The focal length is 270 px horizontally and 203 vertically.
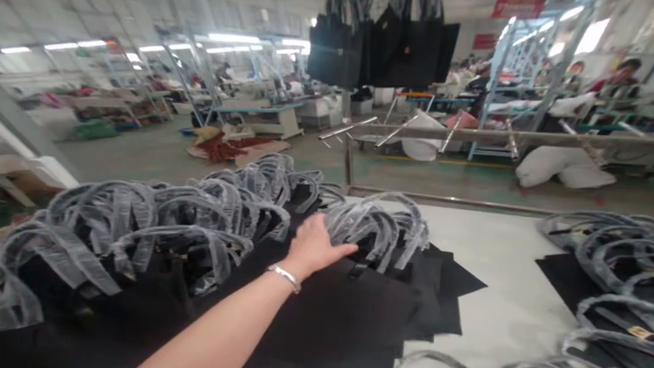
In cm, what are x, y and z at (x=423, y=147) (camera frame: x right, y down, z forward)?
(127.3, -60.4, 369.1)

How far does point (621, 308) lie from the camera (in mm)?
434

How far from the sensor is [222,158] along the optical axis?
4178mm

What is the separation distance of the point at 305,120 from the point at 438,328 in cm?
557.3

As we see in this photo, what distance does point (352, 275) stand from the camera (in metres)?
0.515

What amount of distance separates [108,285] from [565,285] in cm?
102.0

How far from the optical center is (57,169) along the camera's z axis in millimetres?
653

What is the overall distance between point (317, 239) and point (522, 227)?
0.805 metres

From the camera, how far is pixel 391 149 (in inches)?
164.83

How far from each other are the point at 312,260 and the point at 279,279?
6.1 centimetres

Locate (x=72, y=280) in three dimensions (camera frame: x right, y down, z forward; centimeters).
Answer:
(-47.8, 24.2, 49.8)

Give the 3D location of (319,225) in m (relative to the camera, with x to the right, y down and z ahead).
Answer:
(-0.013, 0.093, 0.436)

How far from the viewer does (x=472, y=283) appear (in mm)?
605

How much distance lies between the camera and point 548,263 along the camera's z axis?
66.6 centimetres

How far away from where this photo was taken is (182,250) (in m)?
0.612

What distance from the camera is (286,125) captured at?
16.638ft
